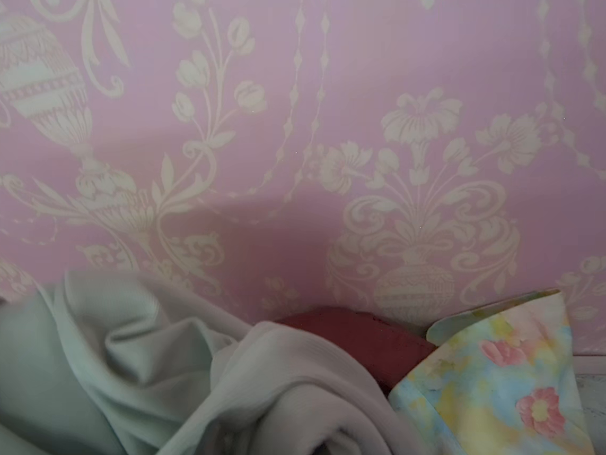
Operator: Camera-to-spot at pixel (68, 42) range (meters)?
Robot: 0.238 m.
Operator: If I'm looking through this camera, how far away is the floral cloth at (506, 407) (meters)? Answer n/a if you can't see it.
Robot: 0.333 m.
